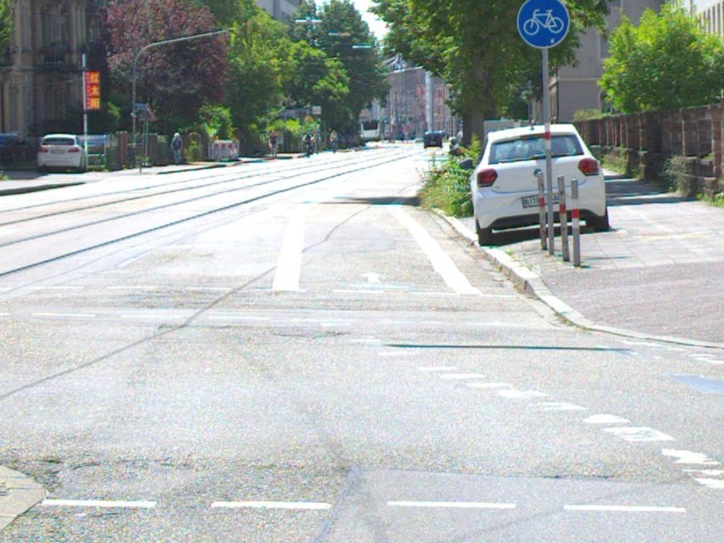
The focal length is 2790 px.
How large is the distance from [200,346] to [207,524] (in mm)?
8646

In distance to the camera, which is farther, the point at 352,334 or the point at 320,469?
the point at 352,334

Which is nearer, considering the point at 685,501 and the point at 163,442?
the point at 685,501

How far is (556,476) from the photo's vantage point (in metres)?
12.3

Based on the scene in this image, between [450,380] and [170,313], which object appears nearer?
[450,380]

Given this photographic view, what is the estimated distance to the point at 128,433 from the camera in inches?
541

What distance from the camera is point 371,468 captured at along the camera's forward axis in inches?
491

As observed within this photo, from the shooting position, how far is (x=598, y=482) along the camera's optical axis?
39.7 feet

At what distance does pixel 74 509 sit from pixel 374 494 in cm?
129

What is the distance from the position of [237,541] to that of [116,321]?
11741mm

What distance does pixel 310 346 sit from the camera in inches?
770

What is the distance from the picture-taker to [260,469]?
12345mm

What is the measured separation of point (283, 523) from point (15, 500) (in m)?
1.23

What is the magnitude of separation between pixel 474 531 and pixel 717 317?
1197 centimetres

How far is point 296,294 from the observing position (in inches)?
1007

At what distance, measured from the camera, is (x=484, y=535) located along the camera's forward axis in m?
10.6

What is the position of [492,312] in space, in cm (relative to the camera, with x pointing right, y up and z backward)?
(113, -35, -2405)

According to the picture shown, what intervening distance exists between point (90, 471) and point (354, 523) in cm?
190

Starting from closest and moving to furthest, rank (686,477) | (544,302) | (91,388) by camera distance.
(686,477)
(91,388)
(544,302)

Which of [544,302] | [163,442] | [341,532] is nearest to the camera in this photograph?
[341,532]

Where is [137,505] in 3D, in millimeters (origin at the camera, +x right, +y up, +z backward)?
(-898, -931, -11282)

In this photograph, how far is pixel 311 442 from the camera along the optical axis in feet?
43.6

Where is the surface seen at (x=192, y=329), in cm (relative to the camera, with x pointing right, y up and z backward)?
(-127, -43, -2117)
